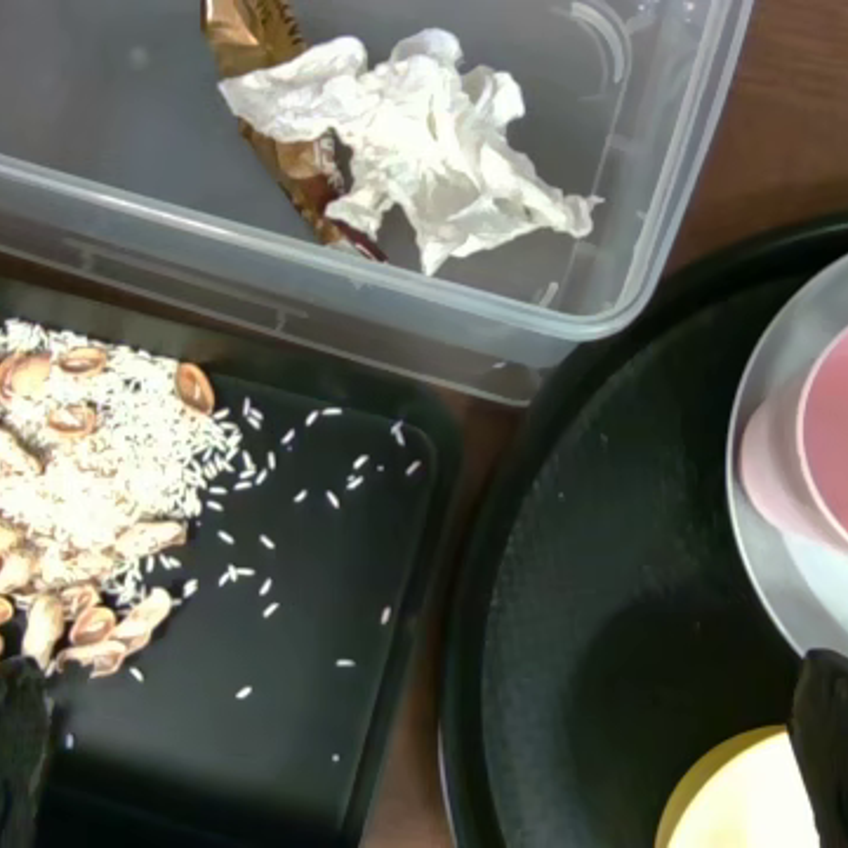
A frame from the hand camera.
Operator: Assuming camera axes x right, y down, z forward, what's the position vector of the gold-brown wrapper with respect to the gripper fingertips, in millimetres?
Robot: (-65, -184, 206)
